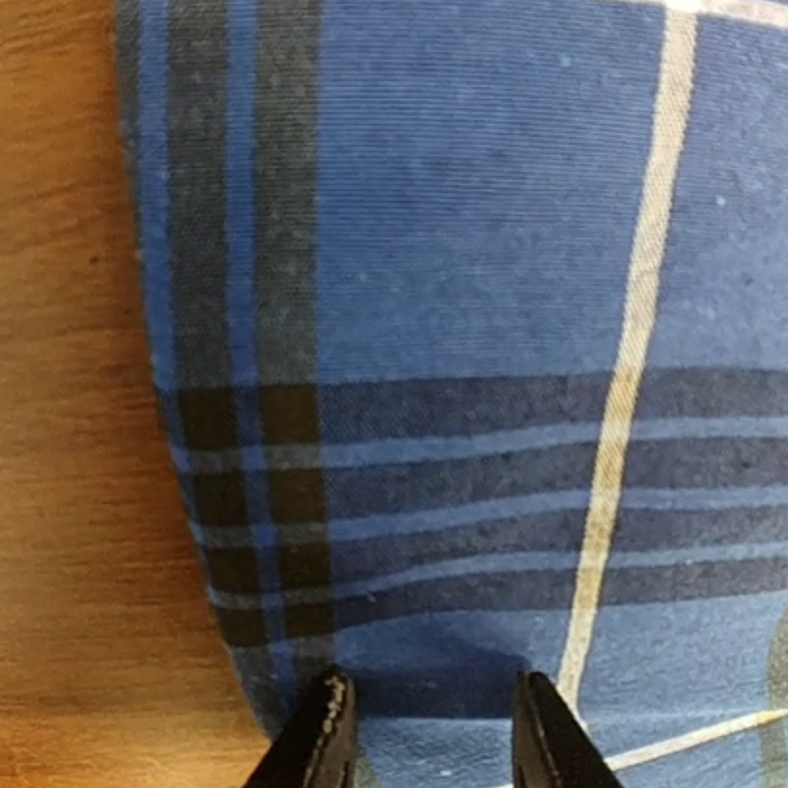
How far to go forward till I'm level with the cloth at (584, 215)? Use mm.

10 mm.

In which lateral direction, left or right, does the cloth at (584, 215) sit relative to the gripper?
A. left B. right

B. right

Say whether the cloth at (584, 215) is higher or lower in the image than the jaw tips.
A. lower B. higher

B. higher

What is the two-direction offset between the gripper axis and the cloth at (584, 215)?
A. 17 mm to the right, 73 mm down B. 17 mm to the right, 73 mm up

B. 17 mm to the right, 73 mm up

